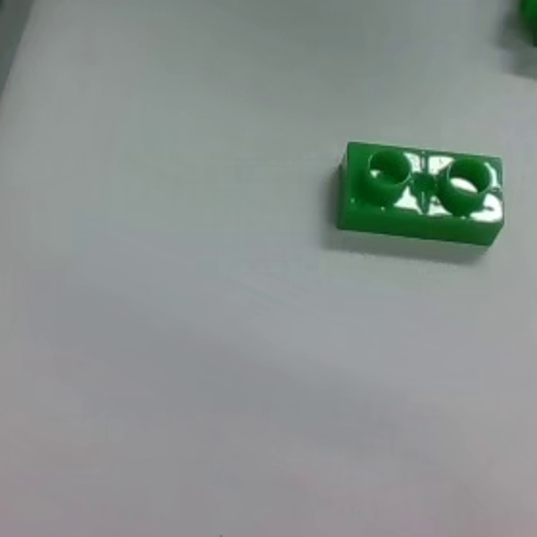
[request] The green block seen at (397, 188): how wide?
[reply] around 1.7 centimetres
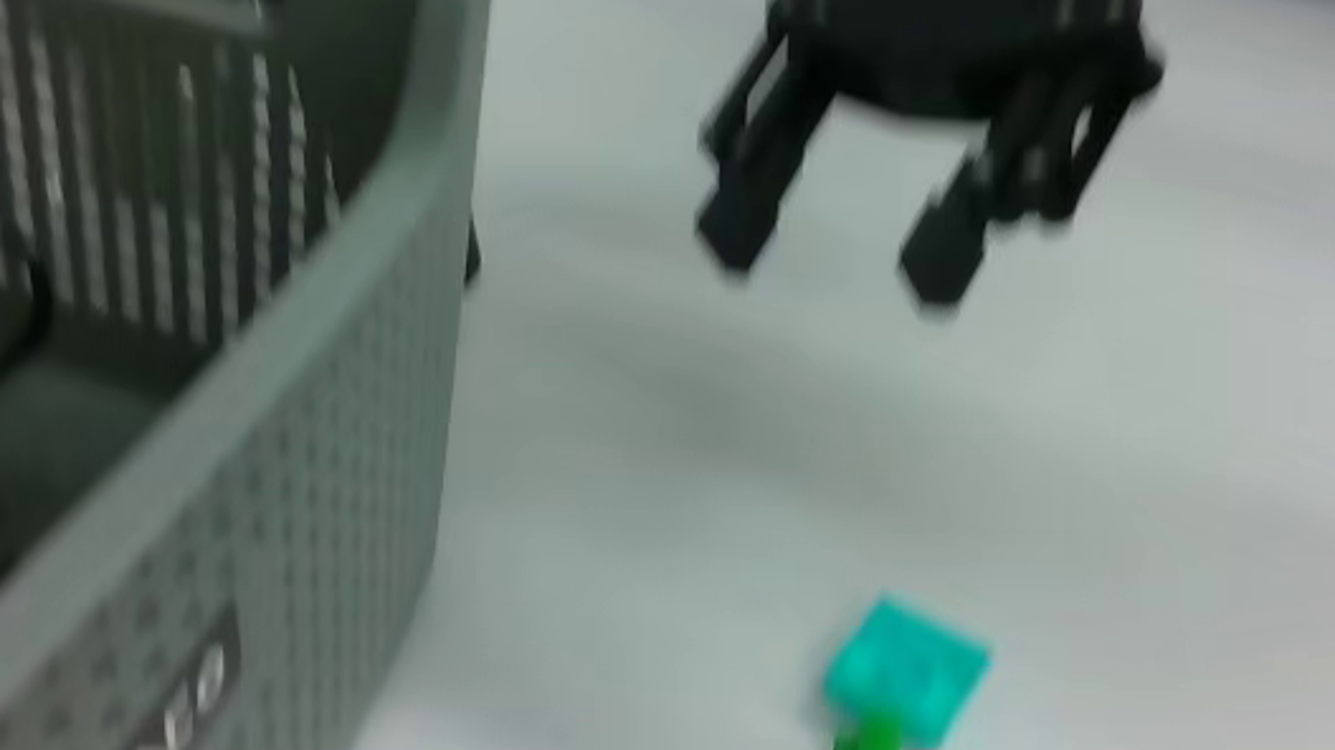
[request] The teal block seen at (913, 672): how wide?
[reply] around 3.1 centimetres
